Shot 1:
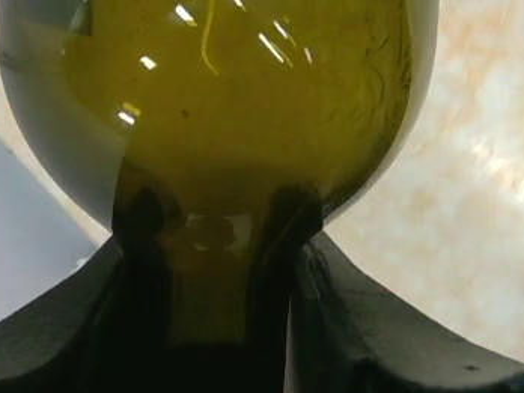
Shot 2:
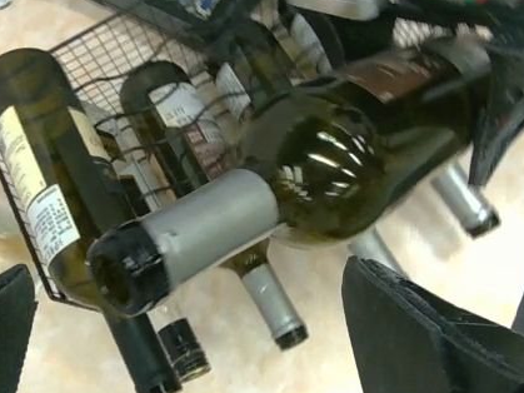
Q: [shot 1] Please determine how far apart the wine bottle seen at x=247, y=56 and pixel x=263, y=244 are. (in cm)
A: roughly 3.2 centimetres
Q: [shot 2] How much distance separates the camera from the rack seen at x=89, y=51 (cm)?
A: roughly 61.0 centimetres
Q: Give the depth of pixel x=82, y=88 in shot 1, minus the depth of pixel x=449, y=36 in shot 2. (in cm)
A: -20.2 centimetres
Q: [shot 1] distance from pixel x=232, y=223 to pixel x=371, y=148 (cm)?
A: roughly 2.5 centimetres
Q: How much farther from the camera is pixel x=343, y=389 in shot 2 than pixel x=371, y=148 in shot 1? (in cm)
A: 38.1 centimetres
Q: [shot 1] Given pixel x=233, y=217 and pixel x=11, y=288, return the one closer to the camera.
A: pixel x=233, y=217
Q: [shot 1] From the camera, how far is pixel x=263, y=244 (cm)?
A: roughly 10.5 centimetres
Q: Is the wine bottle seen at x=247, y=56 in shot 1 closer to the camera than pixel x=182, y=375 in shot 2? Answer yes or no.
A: yes
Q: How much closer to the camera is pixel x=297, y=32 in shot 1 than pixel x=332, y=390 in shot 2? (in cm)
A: 39.4 centimetres
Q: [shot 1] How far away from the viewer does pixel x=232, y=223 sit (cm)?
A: roughly 10.2 centimetres
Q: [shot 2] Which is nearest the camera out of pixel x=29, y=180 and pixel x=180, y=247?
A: pixel x=180, y=247
